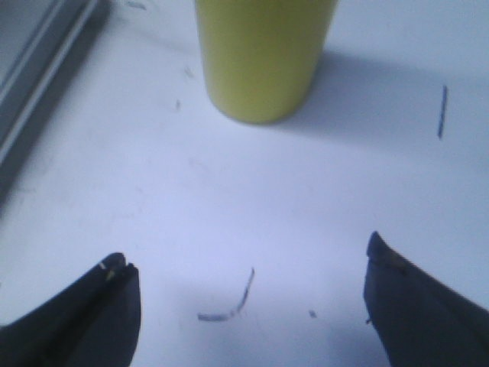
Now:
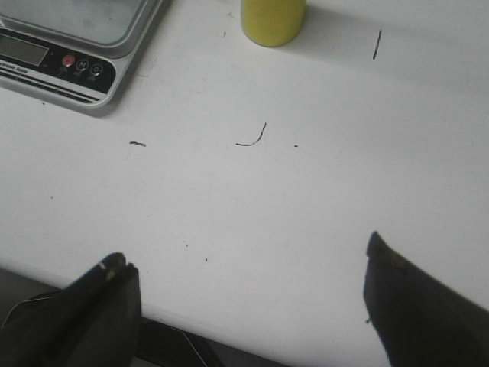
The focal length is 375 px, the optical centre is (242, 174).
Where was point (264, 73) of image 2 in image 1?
[249, 173]
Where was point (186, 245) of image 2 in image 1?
out of view
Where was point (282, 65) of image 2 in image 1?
[280, 157]
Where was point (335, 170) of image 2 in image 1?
out of view
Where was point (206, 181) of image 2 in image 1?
out of view
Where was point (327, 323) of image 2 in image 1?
out of view
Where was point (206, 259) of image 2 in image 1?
out of view
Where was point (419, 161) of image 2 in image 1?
out of view
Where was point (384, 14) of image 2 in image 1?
[446, 58]
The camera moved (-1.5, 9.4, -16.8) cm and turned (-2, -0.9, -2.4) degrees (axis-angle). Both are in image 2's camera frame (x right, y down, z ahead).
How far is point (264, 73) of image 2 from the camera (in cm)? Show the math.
Match in image 1: (249, 173)
Lens distortion: small
Corrected for the turn = (249, 173) rotated by (2, 0.9, 2.4) degrees = (255, 160)
Parallax in y = 160 − 73 = 87 px
Pixels from centre = 160 − 174 = -14 px
Depth = (focal length × move down − pixels from centre × move ahead) ÷ parallax = (375 × 9.4 − (-14) × (-16.8)) ÷ 87 = (3525 − 235.2) ÷ 87 = 3289.8 ÷ 87 = 37.8 cm
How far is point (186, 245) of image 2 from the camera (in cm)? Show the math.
Match in image 1: out of view, so can't triangulate
Depth ≈ 32.0 cm
